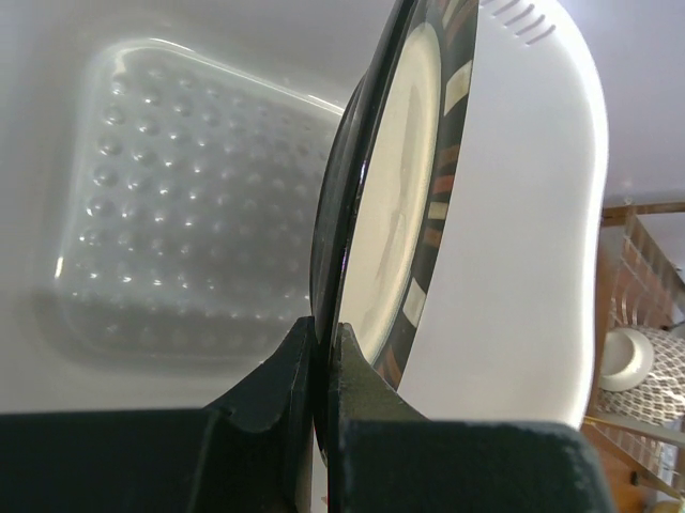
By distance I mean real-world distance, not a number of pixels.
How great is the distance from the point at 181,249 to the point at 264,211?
0.063 metres

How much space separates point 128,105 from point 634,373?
0.507 m

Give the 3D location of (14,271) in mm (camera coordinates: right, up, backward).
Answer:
(-175, -6, -216)

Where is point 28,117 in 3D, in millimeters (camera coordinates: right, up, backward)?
(-169, 75, -217)

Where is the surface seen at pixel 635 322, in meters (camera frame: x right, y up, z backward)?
(0.397, -0.087, -0.574)

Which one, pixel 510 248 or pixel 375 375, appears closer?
pixel 375 375

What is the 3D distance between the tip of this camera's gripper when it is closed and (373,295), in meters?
0.058

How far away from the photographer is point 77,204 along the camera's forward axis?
23.2 cm

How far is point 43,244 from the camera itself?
22.3cm

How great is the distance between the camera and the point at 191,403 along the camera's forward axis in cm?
26.8

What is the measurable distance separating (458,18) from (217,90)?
0.537 ft

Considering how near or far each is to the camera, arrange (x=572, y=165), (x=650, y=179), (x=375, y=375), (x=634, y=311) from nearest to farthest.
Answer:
(x=375, y=375)
(x=572, y=165)
(x=650, y=179)
(x=634, y=311)

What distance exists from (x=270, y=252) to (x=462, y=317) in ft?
0.545

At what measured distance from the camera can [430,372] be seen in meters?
0.340

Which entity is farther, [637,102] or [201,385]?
[637,102]

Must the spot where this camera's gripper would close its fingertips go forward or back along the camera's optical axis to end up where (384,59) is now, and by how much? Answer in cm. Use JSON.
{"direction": "back", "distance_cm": 4.5}

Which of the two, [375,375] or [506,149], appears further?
[506,149]

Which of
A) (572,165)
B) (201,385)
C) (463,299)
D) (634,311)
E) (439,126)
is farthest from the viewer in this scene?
(634,311)

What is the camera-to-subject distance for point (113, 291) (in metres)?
0.242

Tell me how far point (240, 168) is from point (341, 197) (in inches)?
7.89

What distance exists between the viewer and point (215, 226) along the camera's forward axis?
0.275m

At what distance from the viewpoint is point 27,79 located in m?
0.216

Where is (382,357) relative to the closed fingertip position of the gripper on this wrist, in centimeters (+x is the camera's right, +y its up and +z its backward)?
(2.7, -3.1, -8.8)

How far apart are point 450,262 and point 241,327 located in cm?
18.4

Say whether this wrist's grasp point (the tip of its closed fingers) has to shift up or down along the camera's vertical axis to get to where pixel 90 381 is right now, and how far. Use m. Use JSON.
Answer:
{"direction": "down", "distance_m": 0.045}

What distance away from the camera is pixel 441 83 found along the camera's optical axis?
0.204 m

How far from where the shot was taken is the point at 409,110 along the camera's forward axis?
7.12 inches
